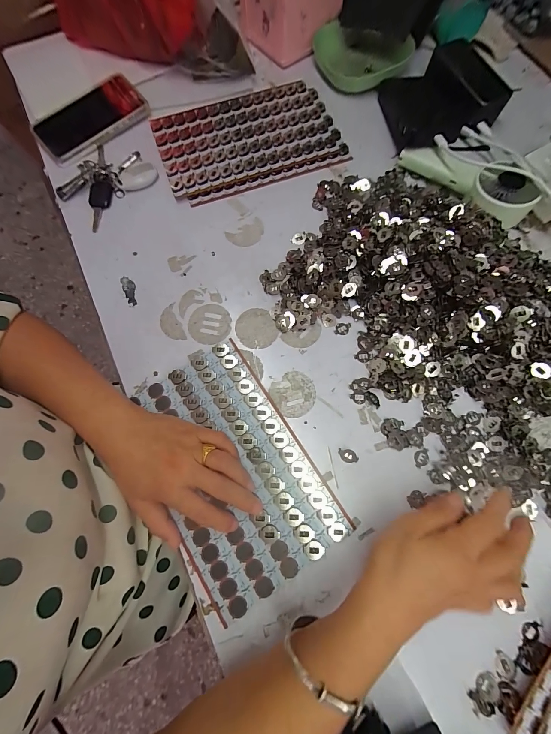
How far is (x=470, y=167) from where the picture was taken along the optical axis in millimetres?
369

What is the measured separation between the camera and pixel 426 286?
1.077ft

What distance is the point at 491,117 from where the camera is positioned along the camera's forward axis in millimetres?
406

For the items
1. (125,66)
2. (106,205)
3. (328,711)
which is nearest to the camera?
(328,711)

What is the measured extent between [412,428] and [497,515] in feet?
0.34

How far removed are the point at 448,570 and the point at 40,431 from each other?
347 mm

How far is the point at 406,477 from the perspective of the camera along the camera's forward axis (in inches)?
12.27

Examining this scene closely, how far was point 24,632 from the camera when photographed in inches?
6.66

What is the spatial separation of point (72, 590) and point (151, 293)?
30.5 cm

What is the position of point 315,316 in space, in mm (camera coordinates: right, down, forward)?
(50, -63, 356)

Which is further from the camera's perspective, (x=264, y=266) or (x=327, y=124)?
(x=327, y=124)

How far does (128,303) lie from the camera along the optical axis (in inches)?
14.55

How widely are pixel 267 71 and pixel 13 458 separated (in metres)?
0.65

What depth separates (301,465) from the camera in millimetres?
309

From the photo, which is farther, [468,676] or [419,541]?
[468,676]

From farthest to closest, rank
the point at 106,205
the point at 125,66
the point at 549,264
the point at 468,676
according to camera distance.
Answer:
the point at 125,66, the point at 106,205, the point at 549,264, the point at 468,676

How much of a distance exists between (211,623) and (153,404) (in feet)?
0.74

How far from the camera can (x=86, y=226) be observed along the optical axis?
0.40 metres

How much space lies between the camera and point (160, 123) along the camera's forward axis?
0.44 m

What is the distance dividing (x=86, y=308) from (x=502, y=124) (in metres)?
1.38

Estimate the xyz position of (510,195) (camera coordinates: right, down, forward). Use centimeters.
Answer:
(29.9, -21.9, 36.4)

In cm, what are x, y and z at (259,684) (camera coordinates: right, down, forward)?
(-1.3, 25.2, 22.7)

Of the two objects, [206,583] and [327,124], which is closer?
[206,583]
